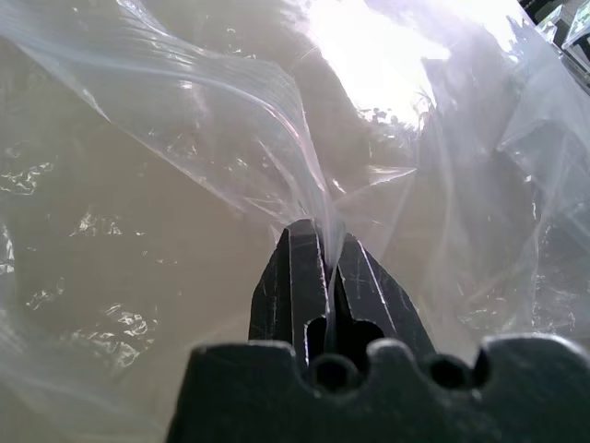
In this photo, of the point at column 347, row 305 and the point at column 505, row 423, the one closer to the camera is the point at column 505, row 423.
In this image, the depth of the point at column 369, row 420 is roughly 0.05 m.
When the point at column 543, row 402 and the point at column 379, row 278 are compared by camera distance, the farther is the point at column 379, row 278.
